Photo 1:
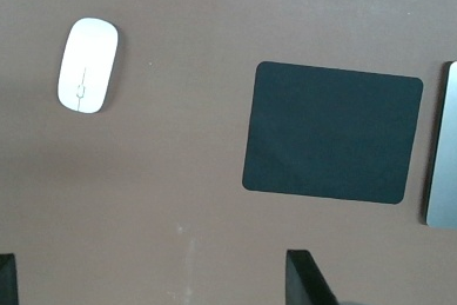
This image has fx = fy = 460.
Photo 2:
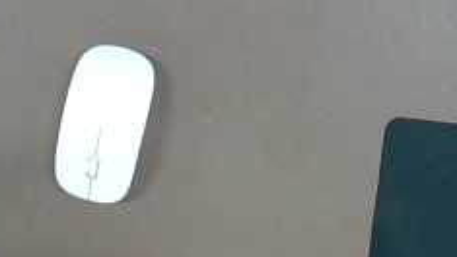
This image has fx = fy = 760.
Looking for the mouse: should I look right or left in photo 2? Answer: Left.
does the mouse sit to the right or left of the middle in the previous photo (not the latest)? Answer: Left.
